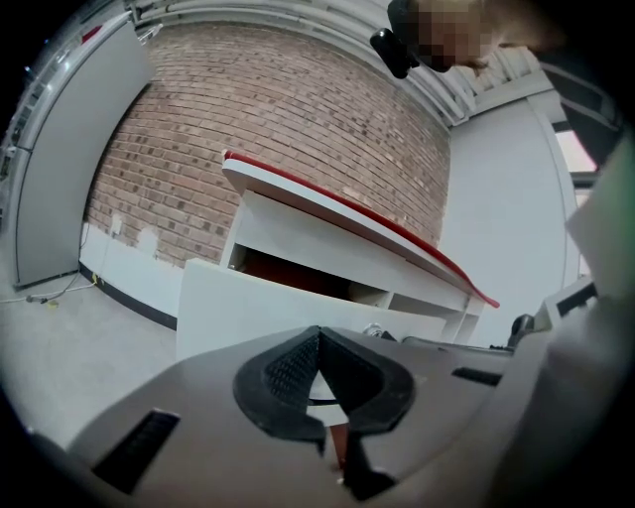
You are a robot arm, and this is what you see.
Operator: The red-edged worktop seen at column 327, row 204 — depth (inches)? Leave out the unit.
Robot: 6.5
Operator: Any drawer in view? True or false?
Robot: True.
